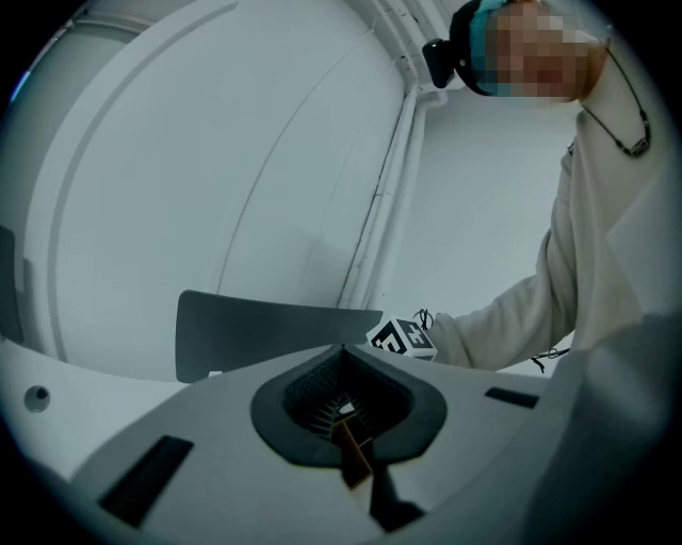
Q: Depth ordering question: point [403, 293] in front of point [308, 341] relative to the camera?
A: No
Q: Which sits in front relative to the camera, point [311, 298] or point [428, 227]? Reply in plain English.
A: Point [311, 298] is nearer the lens.
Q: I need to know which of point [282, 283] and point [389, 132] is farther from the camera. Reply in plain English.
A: It's point [389, 132].
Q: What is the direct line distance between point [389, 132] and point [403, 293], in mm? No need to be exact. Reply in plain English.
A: Best guess: 1018 millimetres.
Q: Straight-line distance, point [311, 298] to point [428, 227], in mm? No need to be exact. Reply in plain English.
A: Straight line: 905 millimetres.
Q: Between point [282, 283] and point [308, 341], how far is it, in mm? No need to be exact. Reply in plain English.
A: About 208 millimetres, straight-line.
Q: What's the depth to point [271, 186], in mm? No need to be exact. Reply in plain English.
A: Looks like 416 millimetres.
